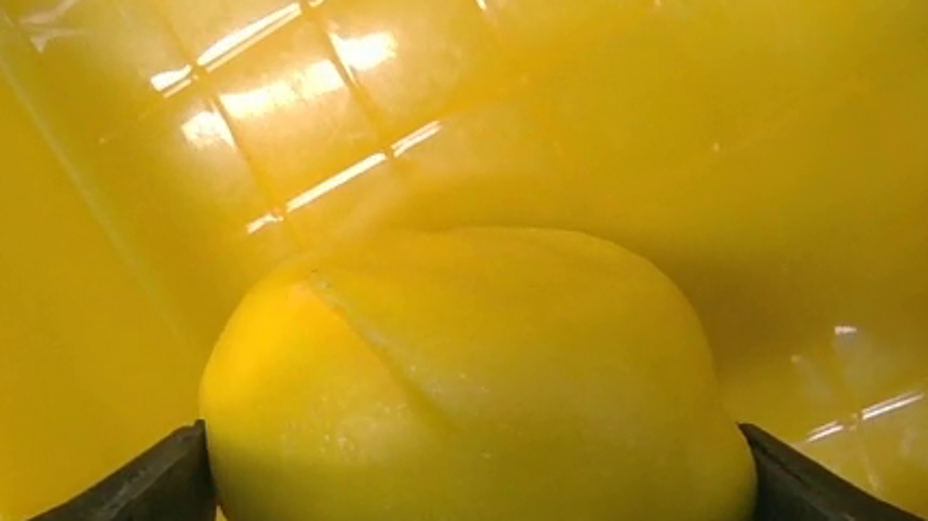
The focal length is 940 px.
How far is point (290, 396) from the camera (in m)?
0.126
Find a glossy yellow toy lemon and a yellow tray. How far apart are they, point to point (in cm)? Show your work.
Glossy yellow toy lemon: pixel (483, 472), depth ~ 11.9 cm
Yellow tray: pixel (44, 39), depth ~ 17.0 cm
Offset across the image ~ 10.6 cm
Depth offset = 17.0 - 11.9 = 5.1 cm
Distance = sqrt(offset across the image**2 + depth offset**2) = sqrt(10.6**2 + 5.1**2) = 11.8 cm
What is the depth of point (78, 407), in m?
0.154
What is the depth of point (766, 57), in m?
0.153
